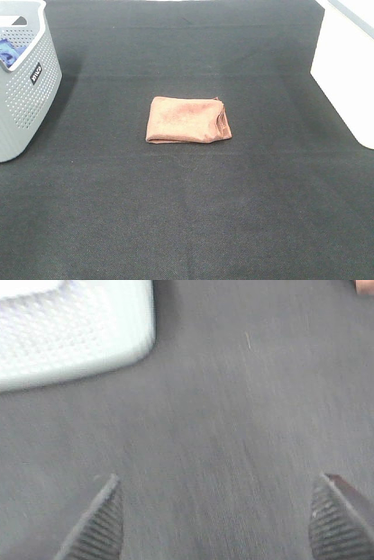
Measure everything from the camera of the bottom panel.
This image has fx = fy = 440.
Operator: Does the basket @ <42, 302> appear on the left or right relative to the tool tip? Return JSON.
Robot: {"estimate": "left"}
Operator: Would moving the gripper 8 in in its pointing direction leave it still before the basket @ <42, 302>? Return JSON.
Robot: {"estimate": true}
